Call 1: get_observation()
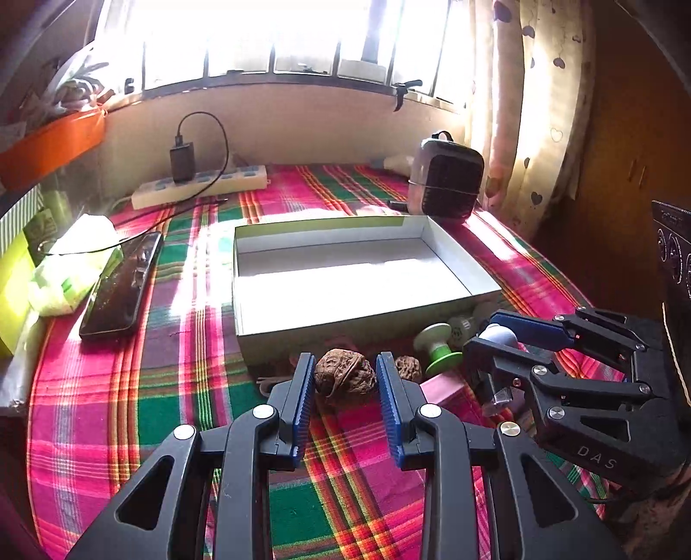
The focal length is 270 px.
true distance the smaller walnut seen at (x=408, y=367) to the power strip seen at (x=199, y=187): 42 centimeters.
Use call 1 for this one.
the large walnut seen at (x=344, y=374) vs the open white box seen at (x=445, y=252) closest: The large walnut.
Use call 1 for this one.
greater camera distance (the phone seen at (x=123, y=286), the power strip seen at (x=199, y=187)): The power strip.
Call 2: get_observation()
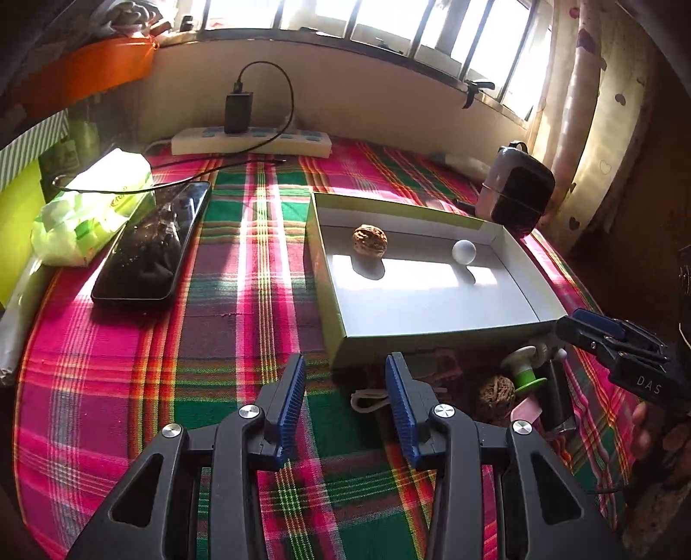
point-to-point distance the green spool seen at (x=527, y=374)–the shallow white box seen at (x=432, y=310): 9 centimeters.
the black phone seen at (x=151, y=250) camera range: 17 centimeters.
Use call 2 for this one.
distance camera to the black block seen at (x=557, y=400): 14 centimeters.
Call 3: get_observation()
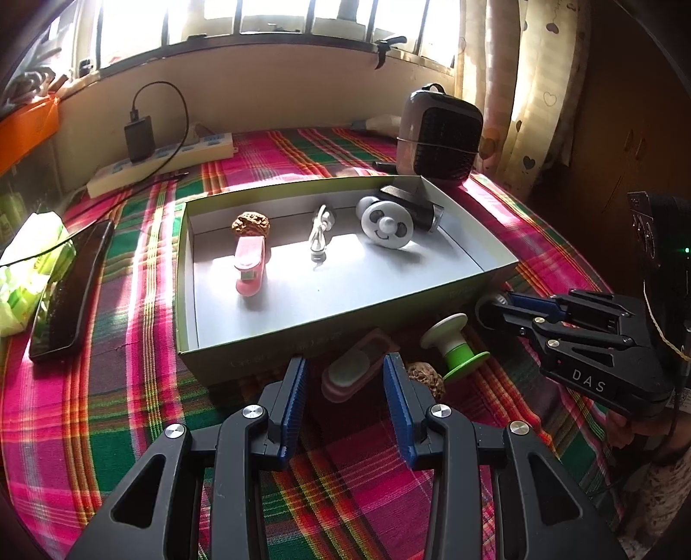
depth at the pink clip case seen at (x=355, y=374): 13 centimeters.
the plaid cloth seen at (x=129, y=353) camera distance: 13 centimeters.
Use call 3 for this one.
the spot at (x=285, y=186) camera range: 21 centimeters.
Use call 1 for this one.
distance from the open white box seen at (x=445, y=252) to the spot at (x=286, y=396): 27 centimeters.
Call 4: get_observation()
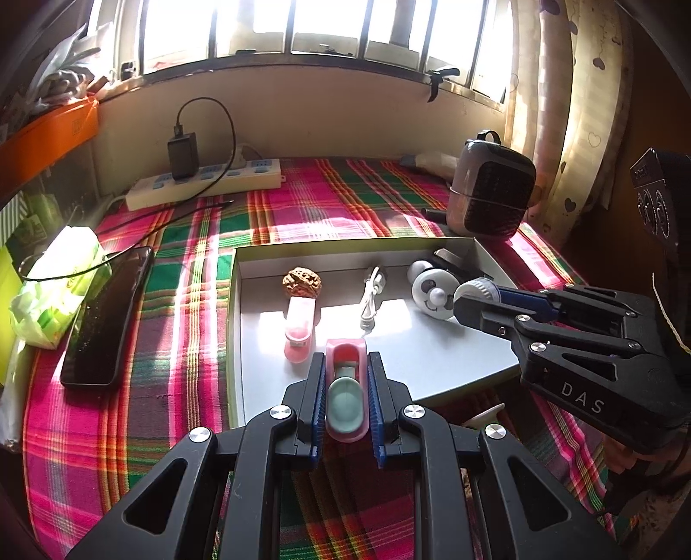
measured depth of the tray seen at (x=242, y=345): 18 centimeters.
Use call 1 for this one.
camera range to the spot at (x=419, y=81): 47 centimeters.
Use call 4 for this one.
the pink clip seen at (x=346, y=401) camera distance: 10 centimeters.
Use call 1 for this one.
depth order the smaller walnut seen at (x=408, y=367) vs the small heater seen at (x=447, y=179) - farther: The small heater.
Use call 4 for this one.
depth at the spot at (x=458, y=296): 15 centimeters.
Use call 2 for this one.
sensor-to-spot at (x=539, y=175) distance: 28 centimeters.
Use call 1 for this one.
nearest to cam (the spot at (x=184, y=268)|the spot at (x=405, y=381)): The spot at (x=405, y=381).
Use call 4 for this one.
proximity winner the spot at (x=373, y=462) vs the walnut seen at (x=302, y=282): The spot at (x=373, y=462).
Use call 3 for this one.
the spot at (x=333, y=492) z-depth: 10 centimeters.
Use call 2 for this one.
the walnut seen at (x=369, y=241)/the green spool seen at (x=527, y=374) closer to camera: The green spool.
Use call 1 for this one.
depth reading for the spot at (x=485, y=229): 43 centimeters.
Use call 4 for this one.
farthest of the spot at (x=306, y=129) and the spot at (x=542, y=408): The spot at (x=306, y=129).
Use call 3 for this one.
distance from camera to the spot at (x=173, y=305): 16 centimeters.
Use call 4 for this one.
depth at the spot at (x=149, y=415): 13 centimeters.
